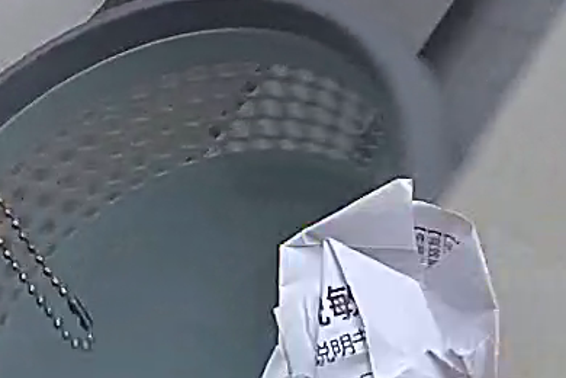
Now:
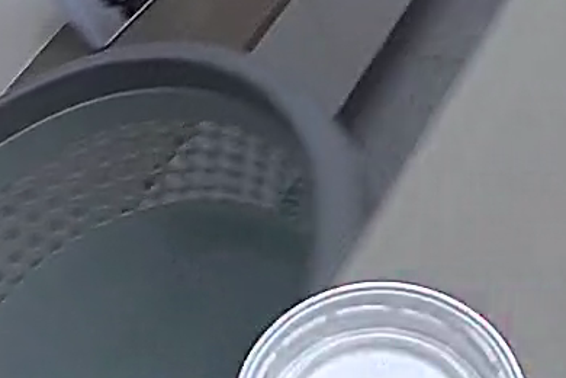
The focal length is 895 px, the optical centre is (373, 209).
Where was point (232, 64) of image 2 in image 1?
[310, 2]
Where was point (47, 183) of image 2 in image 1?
[106, 130]
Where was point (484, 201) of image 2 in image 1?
out of view
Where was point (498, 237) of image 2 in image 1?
out of view
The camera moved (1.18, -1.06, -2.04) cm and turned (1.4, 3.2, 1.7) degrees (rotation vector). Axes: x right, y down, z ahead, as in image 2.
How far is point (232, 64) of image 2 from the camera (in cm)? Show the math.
Same point in image 1: (310, 2)
Lens distortion: small
Without the rotation = (310, 2) rotated by (-1.4, -3.2, -1.7) degrees = (254, 27)
Disparity in y = 27 - 64 = -37 px
Pixels from centre = 27 - 209 = -182 px
Depth = (focal length · move down - pixels from centre · move ahead) / disparity = (895 · (-1.06) - (-182) · (-2.04)) / (-37) = (-948.7 - 371.28) / (-37) = -1319.98 / (-37) = 35.7 cm
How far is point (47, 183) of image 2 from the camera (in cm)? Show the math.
Same point in image 1: (106, 130)
Lens distortion: too large to triangulate
Depth ≈ 43.2 cm
